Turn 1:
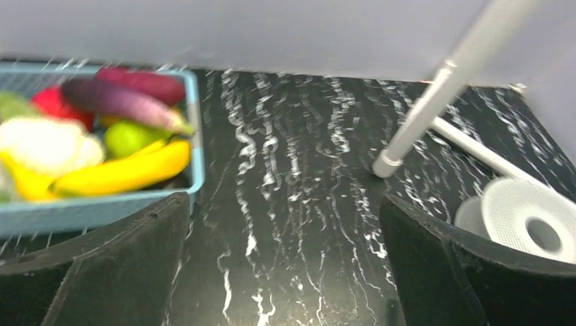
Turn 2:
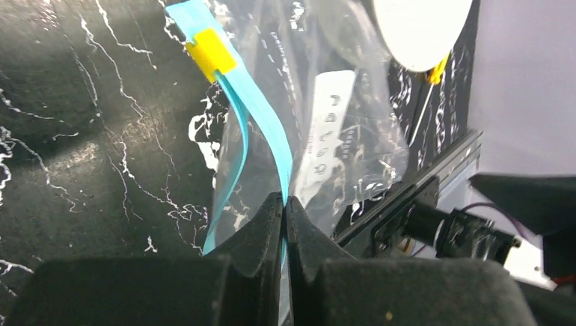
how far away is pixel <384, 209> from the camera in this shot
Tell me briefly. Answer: Approximately 484 mm.
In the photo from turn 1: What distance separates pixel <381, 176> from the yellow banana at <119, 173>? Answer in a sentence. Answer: It comes to 393 mm.
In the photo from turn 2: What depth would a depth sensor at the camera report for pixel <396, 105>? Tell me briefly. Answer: 435 mm or so.
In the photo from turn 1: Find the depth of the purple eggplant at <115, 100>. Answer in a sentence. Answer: It's about 394 mm away.
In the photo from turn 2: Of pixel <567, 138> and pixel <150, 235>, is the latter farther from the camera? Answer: no
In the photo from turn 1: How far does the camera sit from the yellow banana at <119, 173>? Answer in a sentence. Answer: The yellow banana at <119, 173> sits about 350 mm away.
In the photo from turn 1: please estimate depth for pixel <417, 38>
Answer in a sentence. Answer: It's about 665 mm away.
